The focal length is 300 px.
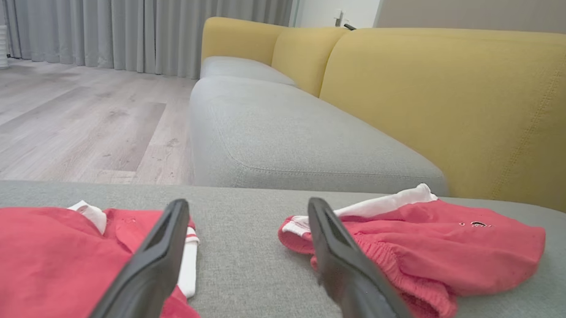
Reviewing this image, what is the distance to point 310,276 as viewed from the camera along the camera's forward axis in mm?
248

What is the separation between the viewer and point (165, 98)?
229.3 centimetres

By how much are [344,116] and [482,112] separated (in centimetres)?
40.1

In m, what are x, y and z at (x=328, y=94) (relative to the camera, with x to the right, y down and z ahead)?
(0.225, -0.320, 1.579)

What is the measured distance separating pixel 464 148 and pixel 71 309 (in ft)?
2.794

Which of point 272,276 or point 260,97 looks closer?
point 272,276

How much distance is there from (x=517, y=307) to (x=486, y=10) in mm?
1218

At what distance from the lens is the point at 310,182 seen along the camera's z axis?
616 mm

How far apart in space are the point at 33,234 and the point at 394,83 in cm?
110.2

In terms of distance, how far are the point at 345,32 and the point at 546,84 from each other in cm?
111.1

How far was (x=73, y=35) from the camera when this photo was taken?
292.7 cm

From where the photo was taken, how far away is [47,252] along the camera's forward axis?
15.8 cm

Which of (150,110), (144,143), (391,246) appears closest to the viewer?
(391,246)

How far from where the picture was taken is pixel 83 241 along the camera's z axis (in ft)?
0.589

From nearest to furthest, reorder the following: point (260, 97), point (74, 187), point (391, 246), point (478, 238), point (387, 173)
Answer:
point (391, 246), point (478, 238), point (74, 187), point (387, 173), point (260, 97)

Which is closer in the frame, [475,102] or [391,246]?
[391,246]

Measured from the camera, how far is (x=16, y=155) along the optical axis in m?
1.052

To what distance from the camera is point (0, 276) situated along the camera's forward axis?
133 mm

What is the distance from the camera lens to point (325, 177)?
24.80 inches

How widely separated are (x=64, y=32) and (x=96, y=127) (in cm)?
221.2

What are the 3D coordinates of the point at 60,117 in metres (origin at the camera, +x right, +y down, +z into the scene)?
(-1.215, -0.235, 1.520)

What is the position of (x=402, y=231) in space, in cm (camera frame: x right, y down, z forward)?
(10.1, 6.3, 26.4)

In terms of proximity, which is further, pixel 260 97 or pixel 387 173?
pixel 260 97
